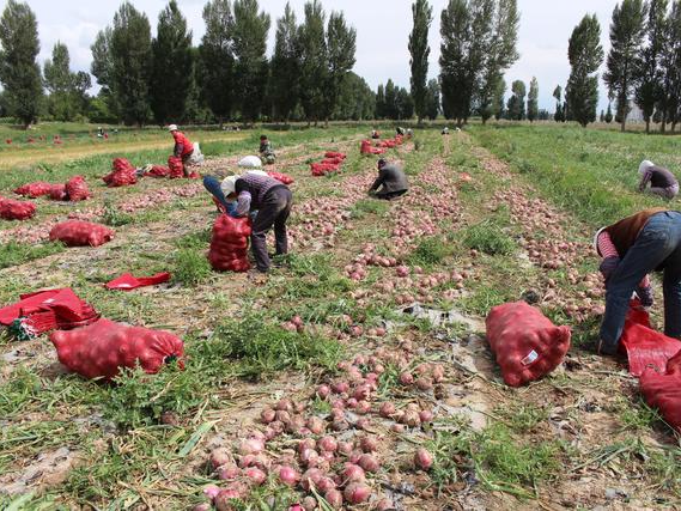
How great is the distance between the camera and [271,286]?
5.80 metres

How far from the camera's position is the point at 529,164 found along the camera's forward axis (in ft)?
52.0

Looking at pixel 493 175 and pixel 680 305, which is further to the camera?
pixel 493 175

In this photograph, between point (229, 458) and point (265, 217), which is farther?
point (265, 217)

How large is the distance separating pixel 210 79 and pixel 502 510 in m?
56.0

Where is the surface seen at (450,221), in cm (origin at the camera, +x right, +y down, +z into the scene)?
(211, -64, 904)

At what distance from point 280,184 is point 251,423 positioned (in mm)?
3813

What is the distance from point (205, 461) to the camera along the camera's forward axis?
3.03 metres

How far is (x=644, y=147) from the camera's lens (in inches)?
905

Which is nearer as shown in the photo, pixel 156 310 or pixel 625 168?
pixel 156 310

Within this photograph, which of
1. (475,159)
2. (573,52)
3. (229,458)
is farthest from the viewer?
(573,52)

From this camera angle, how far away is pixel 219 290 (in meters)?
5.80

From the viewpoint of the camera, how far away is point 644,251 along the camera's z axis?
3.93 metres

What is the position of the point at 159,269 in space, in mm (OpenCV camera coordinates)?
(-2425, 193, 6470)

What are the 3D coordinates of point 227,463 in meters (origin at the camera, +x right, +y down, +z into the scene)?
(-0.67, 1.25, 2.88)

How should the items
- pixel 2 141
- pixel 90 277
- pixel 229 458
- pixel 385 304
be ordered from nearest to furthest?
1. pixel 229 458
2. pixel 385 304
3. pixel 90 277
4. pixel 2 141

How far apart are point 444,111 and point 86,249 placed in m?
53.0

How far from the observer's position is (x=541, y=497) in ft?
8.94

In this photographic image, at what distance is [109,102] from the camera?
204 feet

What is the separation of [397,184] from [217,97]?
154 ft

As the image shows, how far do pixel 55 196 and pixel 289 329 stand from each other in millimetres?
10045

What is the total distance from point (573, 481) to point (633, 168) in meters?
16.4

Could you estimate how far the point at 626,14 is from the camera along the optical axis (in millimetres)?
49268
